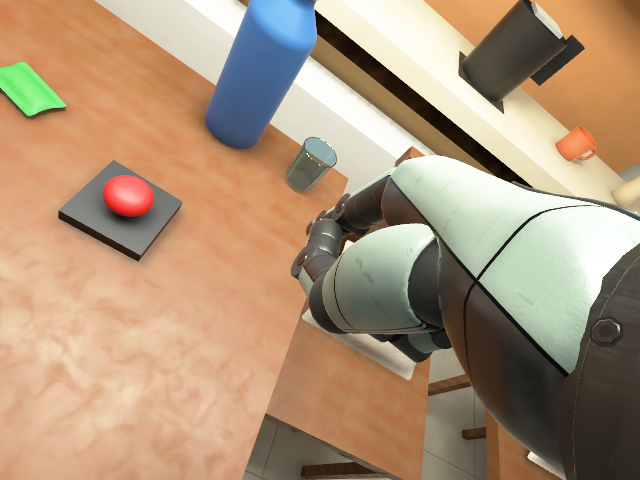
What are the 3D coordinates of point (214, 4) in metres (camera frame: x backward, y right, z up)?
(-1.047, -0.297, 0.662)

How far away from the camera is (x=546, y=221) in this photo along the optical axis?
0.216 feet

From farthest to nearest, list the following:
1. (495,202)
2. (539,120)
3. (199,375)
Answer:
(539,120) → (199,375) → (495,202)

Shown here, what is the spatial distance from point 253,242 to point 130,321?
221 mm

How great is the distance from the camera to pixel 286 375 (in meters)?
0.79

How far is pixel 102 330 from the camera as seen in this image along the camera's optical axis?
1.459ft

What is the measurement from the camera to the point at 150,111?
638 mm

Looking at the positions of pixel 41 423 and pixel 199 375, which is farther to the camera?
pixel 199 375

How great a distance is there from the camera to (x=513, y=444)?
1041mm

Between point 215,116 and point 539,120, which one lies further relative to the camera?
point 539,120

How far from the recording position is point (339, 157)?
1.21 meters

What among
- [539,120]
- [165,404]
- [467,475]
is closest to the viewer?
[165,404]

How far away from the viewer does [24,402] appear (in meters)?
0.38

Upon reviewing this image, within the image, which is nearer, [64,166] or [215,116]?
[64,166]

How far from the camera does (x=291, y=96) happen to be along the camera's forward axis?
1102 millimetres

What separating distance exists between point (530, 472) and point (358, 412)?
1.908ft

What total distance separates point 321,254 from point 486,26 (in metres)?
1.73

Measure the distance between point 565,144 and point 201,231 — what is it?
1265 millimetres

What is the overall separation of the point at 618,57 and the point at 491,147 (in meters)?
0.85

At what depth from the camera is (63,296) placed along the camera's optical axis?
0.44m

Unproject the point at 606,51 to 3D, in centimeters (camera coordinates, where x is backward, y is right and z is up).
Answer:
(-144.7, 111.3, 73.2)

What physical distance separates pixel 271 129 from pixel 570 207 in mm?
759

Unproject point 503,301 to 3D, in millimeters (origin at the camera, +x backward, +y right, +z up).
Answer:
(-63, 31, -10)
